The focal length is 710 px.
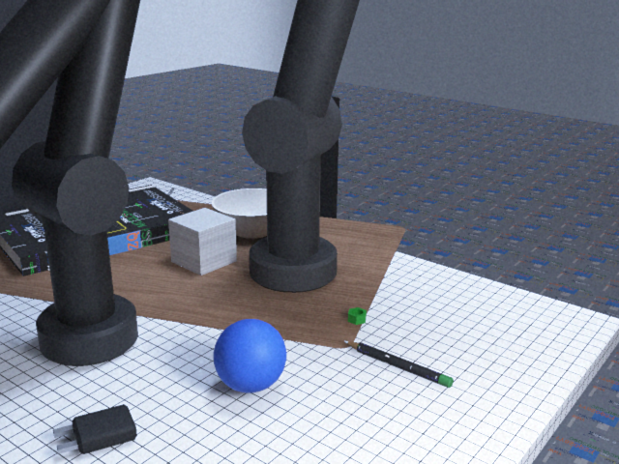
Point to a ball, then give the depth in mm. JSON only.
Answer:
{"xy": [250, 356], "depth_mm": 615}

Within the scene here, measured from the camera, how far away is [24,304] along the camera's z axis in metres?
0.806

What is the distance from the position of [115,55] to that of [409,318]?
1.338 ft

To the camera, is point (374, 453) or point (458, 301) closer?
point (374, 453)

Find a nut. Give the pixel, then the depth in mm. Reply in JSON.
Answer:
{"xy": [357, 315], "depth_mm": 765}

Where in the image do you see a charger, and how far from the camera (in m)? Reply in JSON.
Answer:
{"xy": [99, 430], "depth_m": 0.578}

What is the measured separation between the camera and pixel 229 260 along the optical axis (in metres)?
0.906

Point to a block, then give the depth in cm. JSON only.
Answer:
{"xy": [202, 241], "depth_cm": 86.2}

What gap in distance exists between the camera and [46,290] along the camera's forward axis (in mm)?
837

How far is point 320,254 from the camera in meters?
0.853

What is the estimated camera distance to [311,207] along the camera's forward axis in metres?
0.825

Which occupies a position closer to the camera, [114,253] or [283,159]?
[283,159]

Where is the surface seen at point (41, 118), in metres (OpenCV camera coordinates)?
(-0.467, -0.198, 1.243)

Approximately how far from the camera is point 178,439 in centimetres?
59.1

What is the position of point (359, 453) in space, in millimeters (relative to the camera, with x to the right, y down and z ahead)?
(41, 181, 574)

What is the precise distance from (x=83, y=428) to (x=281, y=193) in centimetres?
34.4

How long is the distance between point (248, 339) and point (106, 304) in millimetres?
168

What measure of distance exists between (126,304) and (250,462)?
0.247 m

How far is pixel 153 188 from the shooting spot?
110.2cm

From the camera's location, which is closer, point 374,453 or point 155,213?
point 374,453

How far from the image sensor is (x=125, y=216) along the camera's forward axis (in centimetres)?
99.4
